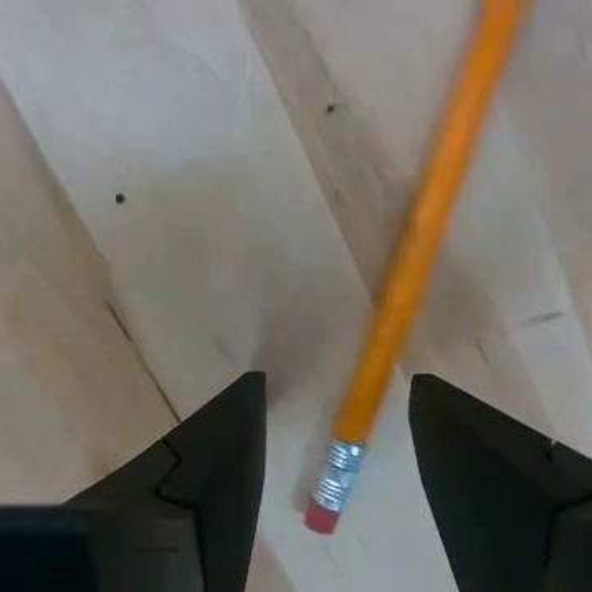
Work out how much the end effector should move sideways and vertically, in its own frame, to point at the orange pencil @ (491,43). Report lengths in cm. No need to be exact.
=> Right by 3 cm, up by 7 cm
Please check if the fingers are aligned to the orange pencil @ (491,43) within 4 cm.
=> Nope
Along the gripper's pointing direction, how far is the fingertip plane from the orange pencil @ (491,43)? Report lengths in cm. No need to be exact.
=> 3 cm
